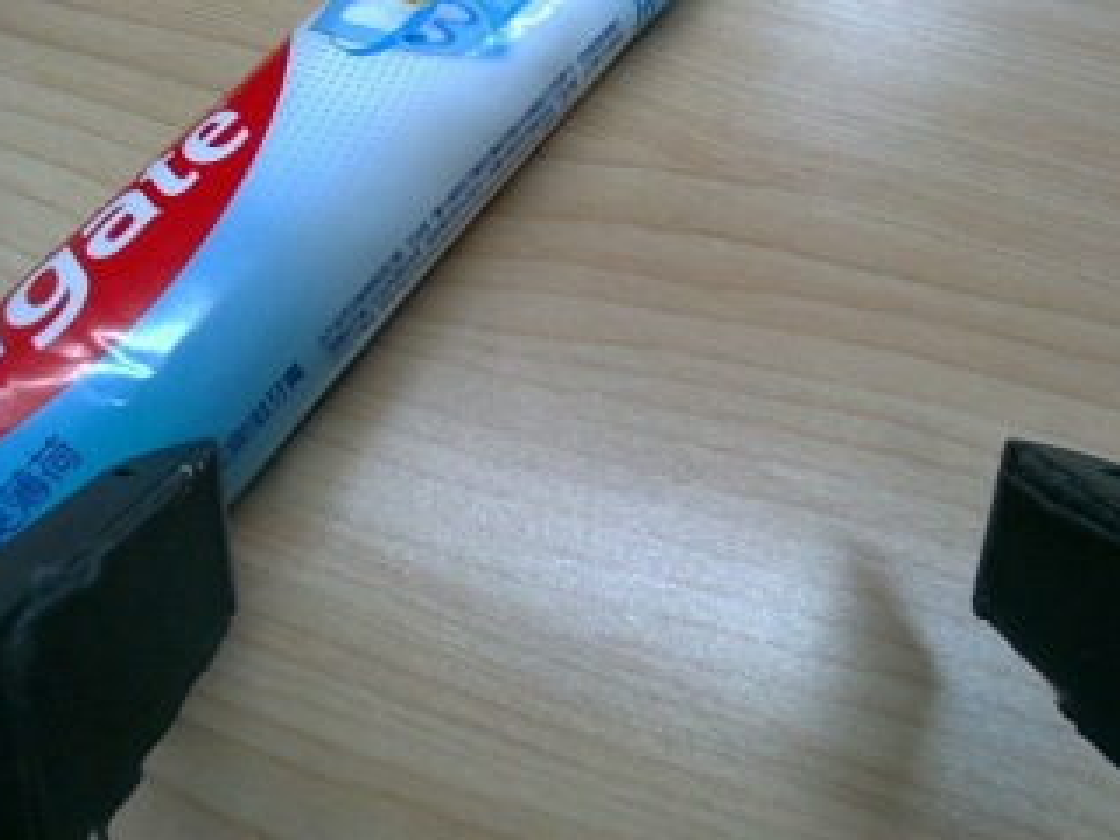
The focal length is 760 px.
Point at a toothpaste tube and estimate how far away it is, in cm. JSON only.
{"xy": [187, 323], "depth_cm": 9.4}
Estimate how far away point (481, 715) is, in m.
0.10
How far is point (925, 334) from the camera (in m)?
0.13
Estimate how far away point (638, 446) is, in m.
0.12
